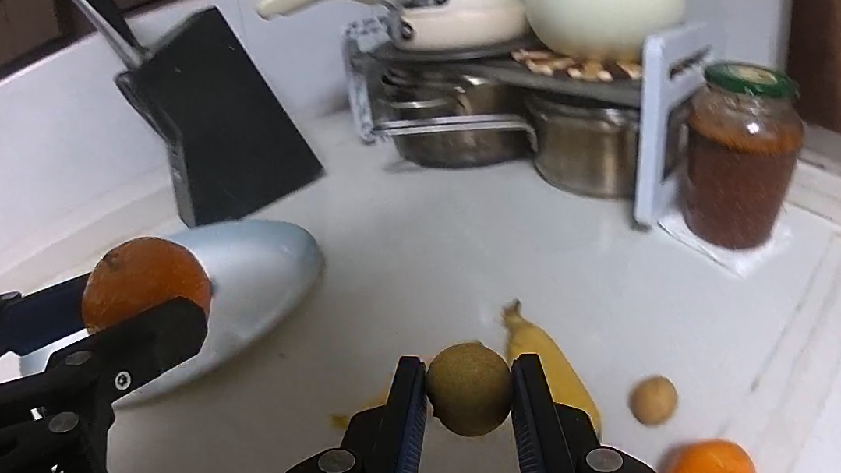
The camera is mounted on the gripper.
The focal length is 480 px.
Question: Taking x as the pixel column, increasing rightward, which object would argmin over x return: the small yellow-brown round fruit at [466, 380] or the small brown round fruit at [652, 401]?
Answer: the small yellow-brown round fruit

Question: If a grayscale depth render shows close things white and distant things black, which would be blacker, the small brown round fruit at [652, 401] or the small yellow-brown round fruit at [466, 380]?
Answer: the small brown round fruit

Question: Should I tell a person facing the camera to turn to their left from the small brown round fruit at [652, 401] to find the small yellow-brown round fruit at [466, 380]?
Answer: no

